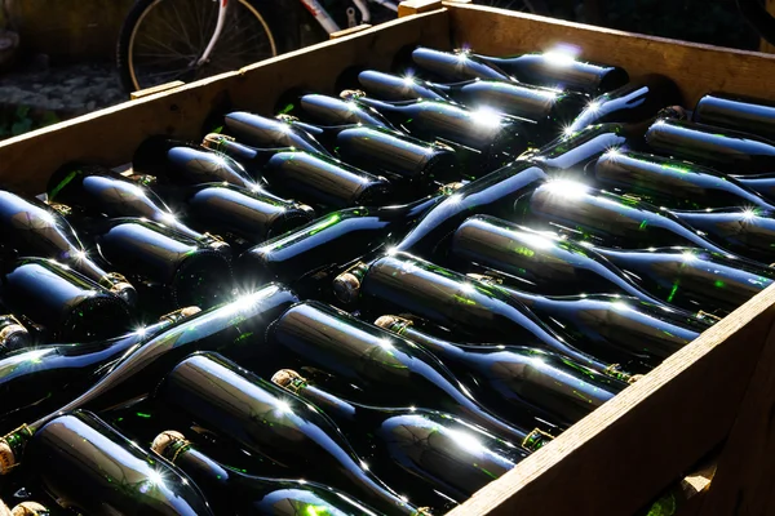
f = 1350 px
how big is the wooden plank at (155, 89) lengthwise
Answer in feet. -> 0.3ft
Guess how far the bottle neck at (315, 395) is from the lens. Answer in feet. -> 4.3ft
